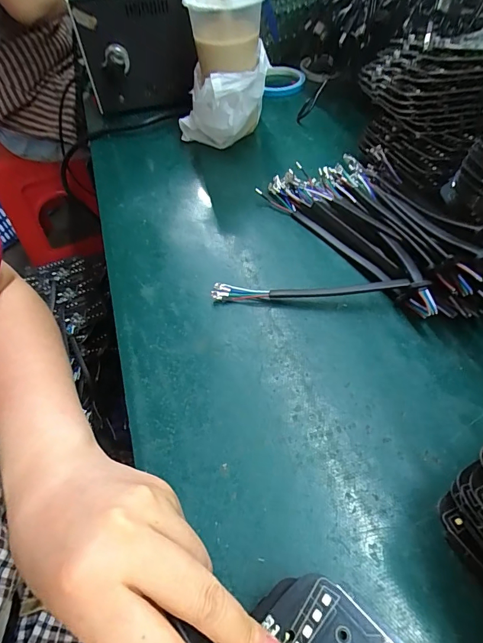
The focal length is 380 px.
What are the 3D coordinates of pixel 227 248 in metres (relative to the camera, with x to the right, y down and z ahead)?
(-0.014, -0.074, 0.382)

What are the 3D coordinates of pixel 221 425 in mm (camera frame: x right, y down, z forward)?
(-14, 74, 267)

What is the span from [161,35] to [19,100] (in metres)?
0.555

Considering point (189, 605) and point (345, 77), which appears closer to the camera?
point (189, 605)

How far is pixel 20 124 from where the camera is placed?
85.2 centimetres

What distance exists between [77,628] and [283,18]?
0.701 metres

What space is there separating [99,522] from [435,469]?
20.5 centimetres

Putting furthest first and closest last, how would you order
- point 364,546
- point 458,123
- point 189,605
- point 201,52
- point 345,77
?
1. point 345,77
2. point 201,52
3. point 458,123
4. point 364,546
5. point 189,605

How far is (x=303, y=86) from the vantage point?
0.576m

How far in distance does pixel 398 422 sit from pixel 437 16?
19.09 inches

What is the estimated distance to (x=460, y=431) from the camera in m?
0.256

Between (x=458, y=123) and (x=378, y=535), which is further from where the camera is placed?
(x=458, y=123)

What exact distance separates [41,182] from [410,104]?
100.6cm

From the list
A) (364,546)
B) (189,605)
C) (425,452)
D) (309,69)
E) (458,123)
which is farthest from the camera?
(309,69)

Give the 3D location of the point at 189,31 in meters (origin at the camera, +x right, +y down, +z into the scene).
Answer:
(-0.058, -0.324, 0.420)

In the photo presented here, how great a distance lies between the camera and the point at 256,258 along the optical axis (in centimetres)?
37.0

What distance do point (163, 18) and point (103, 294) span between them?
0.429m

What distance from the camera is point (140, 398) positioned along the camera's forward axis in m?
0.280

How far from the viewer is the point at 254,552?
0.713 ft

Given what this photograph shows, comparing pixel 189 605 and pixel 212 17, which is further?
pixel 212 17

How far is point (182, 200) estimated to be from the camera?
422mm

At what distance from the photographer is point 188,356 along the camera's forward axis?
30.3cm

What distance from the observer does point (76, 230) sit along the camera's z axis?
131.5cm
